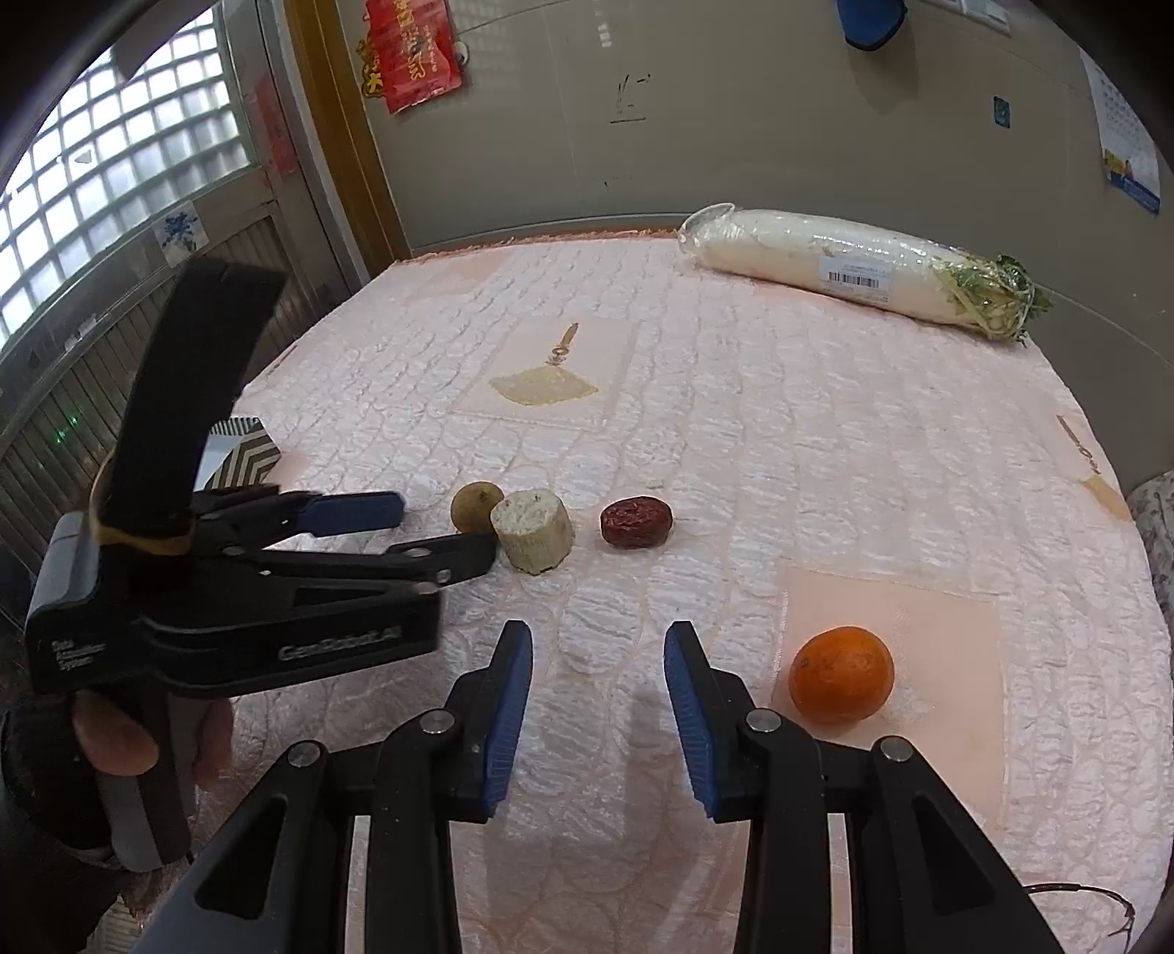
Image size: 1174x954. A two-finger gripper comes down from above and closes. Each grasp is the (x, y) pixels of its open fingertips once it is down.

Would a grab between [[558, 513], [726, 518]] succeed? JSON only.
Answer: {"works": false, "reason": "blocked"}

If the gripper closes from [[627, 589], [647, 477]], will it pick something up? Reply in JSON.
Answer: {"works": true}

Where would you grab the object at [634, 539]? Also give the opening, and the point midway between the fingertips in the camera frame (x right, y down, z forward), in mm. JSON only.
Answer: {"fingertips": [[632, 567], [643, 492]], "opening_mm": 39, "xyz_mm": [20, 3, 187]}

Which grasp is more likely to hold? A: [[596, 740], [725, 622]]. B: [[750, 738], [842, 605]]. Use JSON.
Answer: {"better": "B", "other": "misses"}

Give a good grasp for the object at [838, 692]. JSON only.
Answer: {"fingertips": [[779, 633], [883, 744]]}

